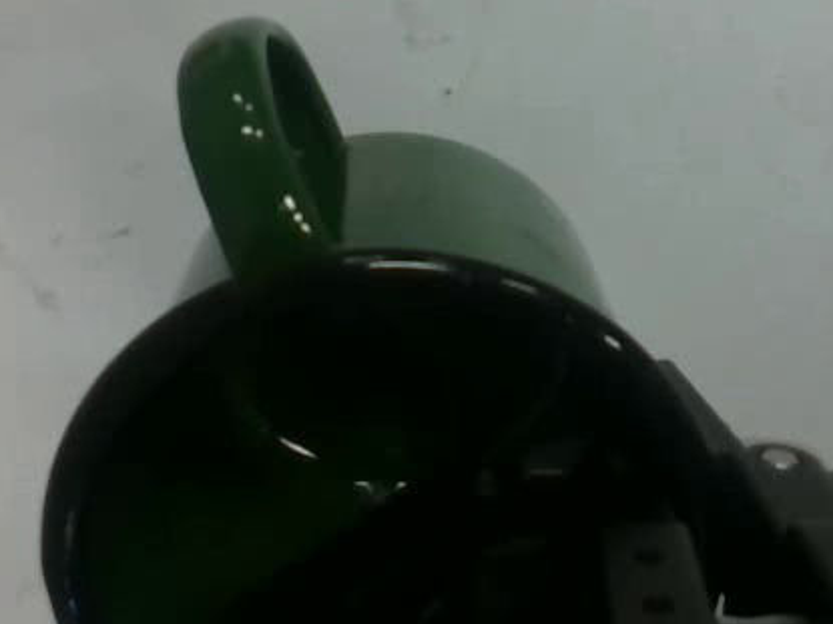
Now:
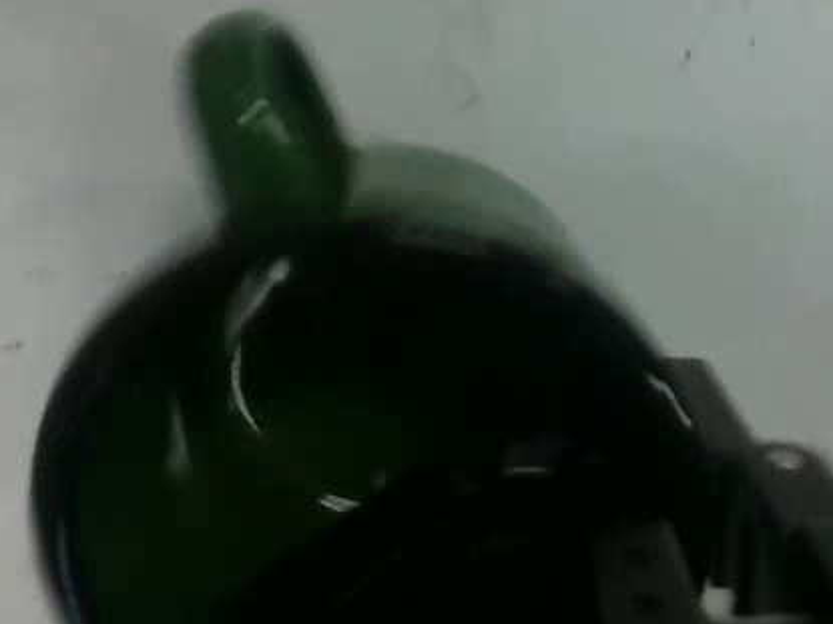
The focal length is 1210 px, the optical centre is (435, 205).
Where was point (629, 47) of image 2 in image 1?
out of view
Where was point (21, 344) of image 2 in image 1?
[128, 229]
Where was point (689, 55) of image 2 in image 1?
out of view
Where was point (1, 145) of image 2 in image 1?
[88, 63]
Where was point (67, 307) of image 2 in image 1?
[162, 193]
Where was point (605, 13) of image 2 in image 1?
out of view
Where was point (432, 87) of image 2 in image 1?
out of view
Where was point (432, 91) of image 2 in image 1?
out of view
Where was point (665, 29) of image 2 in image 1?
out of view
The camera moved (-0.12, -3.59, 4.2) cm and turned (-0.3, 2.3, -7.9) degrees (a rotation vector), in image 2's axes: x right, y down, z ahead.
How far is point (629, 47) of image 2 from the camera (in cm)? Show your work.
Match in image 1: out of view, so can't triangulate
Depth by eye ≈ 22.6 cm
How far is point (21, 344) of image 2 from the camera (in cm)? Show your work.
Match in image 1: (128, 229)
Lens distortion: small
Corrected for the turn = (128, 229) rotated by (0.3, -2.3, 7.9) degrees = (76, 177)
Disparity in y = 177 - 344 = -167 px
Pixels from centre = 177 - 205 = -28 px
Depth = (focal length · move down - pixels from centre · move ahead) / disparity = (1210 · (-3.59) - (-28) · 4.2) / (-167) = (-4343.9 - (-117.6)) / (-167) = -4226.3 / (-167) = 25.3 cm
